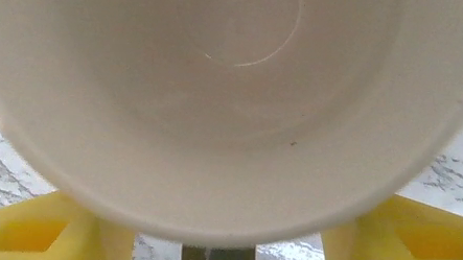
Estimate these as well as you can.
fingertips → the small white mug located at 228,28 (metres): 0.062
